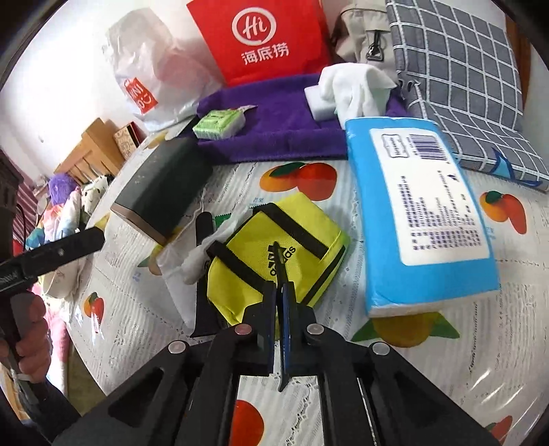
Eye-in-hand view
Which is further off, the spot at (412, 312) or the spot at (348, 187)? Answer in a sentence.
For the spot at (412, 312) versus the spot at (348, 187), the deeper object is the spot at (348, 187).
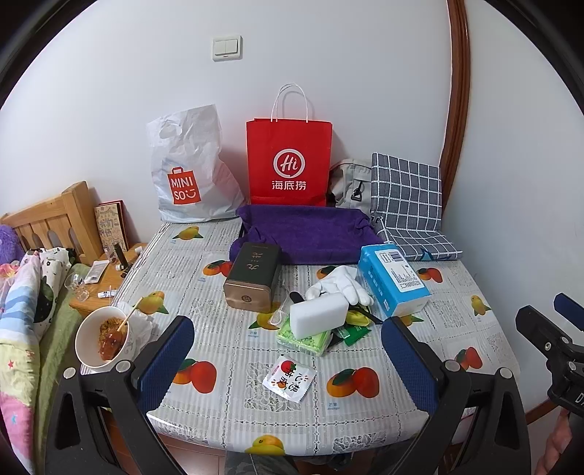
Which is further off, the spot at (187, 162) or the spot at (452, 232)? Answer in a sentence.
For the spot at (187, 162) versus the spot at (452, 232), the deeper object is the spot at (452, 232).
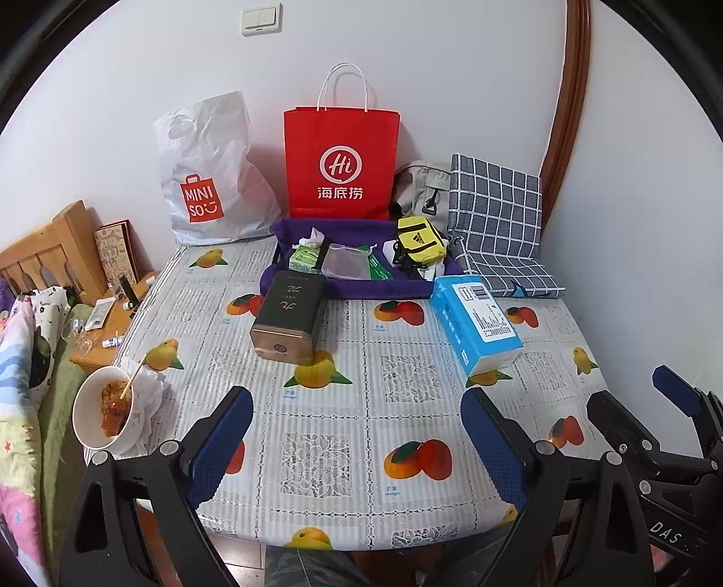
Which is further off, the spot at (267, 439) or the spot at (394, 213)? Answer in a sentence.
For the spot at (267, 439) versus the spot at (394, 213), the deeper object is the spot at (394, 213).
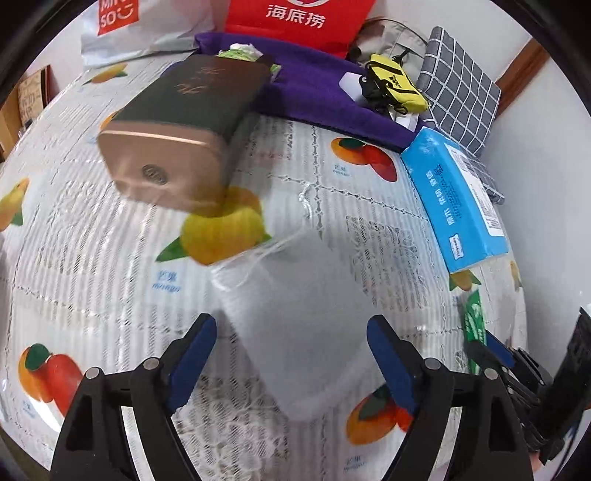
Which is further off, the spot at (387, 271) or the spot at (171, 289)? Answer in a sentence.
For the spot at (387, 271) versus the spot at (171, 289), the deeper object is the spot at (387, 271).
